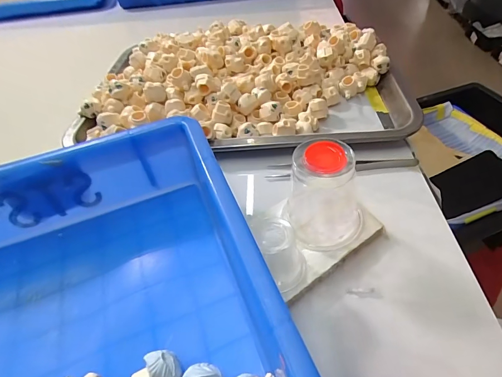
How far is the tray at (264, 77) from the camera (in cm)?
38.3
